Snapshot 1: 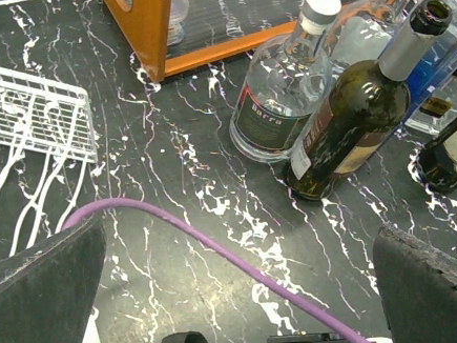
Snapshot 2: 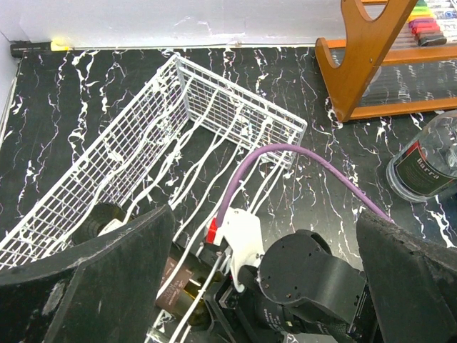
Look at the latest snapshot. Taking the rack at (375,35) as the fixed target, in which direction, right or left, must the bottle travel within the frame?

Left.

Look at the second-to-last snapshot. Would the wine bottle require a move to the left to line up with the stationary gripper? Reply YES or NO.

YES.

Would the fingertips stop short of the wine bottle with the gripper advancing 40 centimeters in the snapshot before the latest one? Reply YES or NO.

NO.

